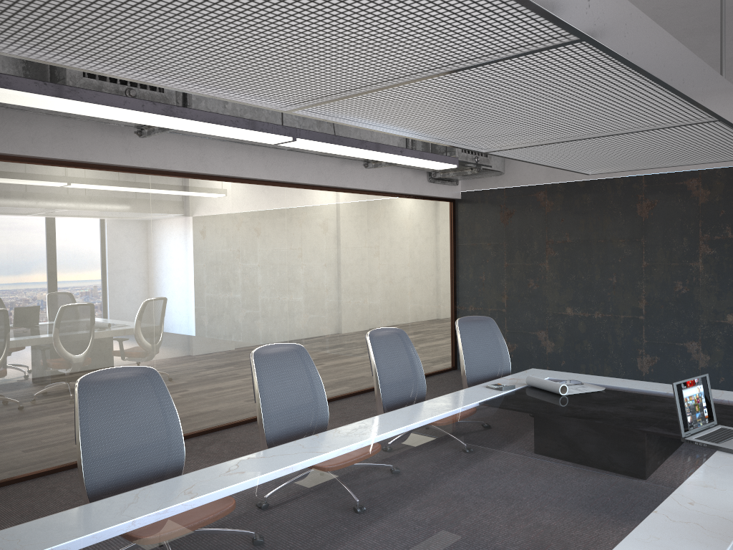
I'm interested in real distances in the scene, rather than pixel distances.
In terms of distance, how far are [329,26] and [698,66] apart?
178 centimetres

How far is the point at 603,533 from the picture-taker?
2070 mm

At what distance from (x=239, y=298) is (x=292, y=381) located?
288 cm

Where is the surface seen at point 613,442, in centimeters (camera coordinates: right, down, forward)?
(119, 80, 305)

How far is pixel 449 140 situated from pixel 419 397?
1760mm

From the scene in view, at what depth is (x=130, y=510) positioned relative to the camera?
231 cm

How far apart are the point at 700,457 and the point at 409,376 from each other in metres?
1.90

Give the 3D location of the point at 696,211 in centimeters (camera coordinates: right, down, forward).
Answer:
(362, -69, 696)

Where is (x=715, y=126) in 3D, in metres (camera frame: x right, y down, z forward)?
(1.84, -0.78, 3.35)

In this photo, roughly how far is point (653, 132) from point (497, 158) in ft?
14.6

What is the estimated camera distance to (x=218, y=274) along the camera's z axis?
240 inches

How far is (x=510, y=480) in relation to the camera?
8.42ft

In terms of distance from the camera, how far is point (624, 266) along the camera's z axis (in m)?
7.50

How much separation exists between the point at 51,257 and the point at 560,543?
4357 millimetres

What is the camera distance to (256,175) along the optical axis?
20.6ft

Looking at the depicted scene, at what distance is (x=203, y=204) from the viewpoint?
5.97m

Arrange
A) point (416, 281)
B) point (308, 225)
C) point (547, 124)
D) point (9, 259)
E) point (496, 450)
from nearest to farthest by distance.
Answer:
point (496, 450)
point (547, 124)
point (9, 259)
point (308, 225)
point (416, 281)

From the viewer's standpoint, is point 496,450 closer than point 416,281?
Yes

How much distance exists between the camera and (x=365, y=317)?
7.68 m

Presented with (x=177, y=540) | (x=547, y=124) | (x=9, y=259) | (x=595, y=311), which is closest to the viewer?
(x=177, y=540)

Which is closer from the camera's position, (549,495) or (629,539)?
(629,539)

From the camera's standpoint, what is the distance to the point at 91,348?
5.18 m

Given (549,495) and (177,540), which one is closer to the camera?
(177,540)
